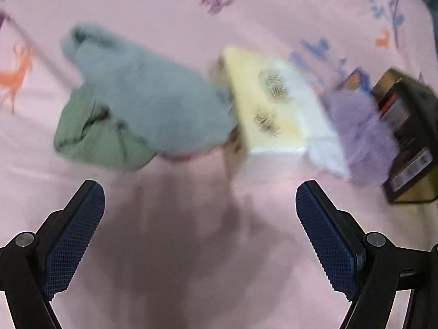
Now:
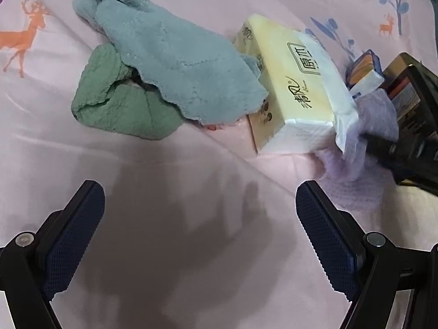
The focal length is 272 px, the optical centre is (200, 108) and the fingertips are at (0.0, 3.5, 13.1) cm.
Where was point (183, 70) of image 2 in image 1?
[152, 106]
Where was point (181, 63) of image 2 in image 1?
[151, 99]
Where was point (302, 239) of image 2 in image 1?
[289, 252]
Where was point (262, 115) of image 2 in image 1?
[233, 145]
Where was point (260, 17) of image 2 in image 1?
[233, 48]
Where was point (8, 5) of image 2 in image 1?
[1, 47]
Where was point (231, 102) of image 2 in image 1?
[198, 134]
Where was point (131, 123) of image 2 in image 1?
[107, 156]
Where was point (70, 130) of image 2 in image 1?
[54, 162]
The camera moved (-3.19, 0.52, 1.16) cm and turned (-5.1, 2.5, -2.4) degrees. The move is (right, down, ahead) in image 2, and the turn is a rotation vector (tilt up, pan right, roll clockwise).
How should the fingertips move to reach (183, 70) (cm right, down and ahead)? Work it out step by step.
Match in image 1: (152, 106)
Lens distortion: small
Corrected for the turn = (152, 106) rotated by (5.1, -2.5, 2.4) degrees = (140, 79)
Shift in x = 140 − 183 = -43 px
Pixels from centre = 140 − 200 = -60 px
Depth = (focal length × move right − pixels from centre × move ahead) ÷ shift = (272 × (-3.19) − (-60) × 1.16) ÷ (-43) = (-867.68 − (-69.6)) ÷ (-43) = -798.08 ÷ (-43) = 18.6 cm
Right of the camera = (x − centre x) × depth ÷ focal length = (183 − 200) × 18.6 ÷ 272 = -1.2 cm
Down from the camera = (y − centre y) × depth ÷ focal length = (70 − 108) × 18.6 ÷ 272 = -2.6 cm
From the fingertips = (right, down, depth) − fingertips = (-1.2, -2.6, 18.6) − (0.0, 3.5, 13.1) = (-1.2, -6.1, 5.5) cm
Between the fingers? no
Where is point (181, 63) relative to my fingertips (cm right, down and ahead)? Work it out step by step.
Match in image 1: (151, 99)
Lens distortion: small
Corrected for the turn = (151, 99) rotated by (5.1, -2.5, 2.4) degrees = (139, 72)
Shift in x = 139 − 181 = -42 px
Pixels from centre = 139 − 200 = -61 px
Depth = (focal length × move right − pixels from centre × move ahead) ÷ shift = (272 × (-3.19) − (-61) × 1.16) ÷ (-42) = (-867.68 − (-70.76)) ÷ (-42) = -796.92 ÷ (-42) = 19.0 cm
Right of the camera = (x − centre x) × depth ÷ focal length = (181 − 200) × 19.0 ÷ 272 = -1.3 cm
Down from the camera = (y − centre y) × depth ÷ focal length = (63 − 108) × 19.0 ÷ 272 = -3.1 cm
From the fingertips = (right, down, depth) − fingertips = (-1.3, -3.1, 19.0) − (0.0, 3.5, 13.1) = (-1.3, -6.6, 5.9) cm
Between the fingers? no
